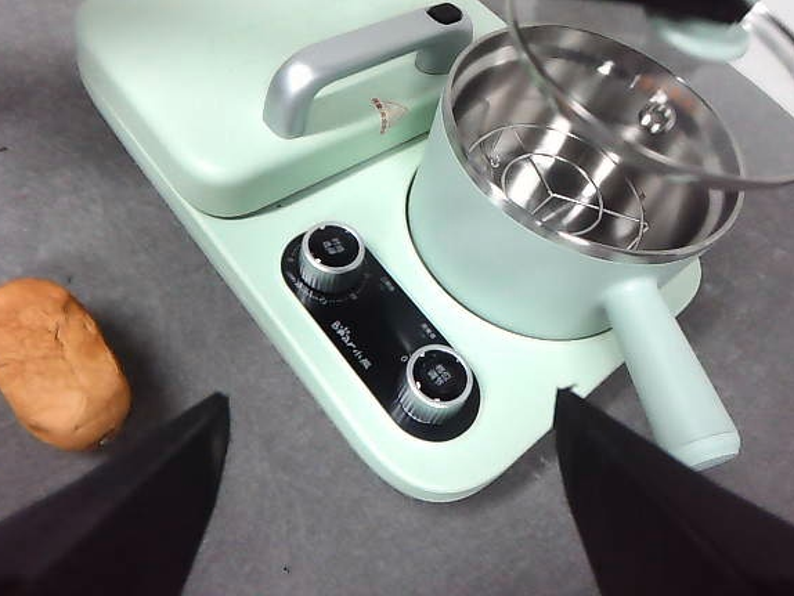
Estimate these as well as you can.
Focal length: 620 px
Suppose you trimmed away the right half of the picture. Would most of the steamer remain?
no
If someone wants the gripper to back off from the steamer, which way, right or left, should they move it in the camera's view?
left
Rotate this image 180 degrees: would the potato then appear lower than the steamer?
no
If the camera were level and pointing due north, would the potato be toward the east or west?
west
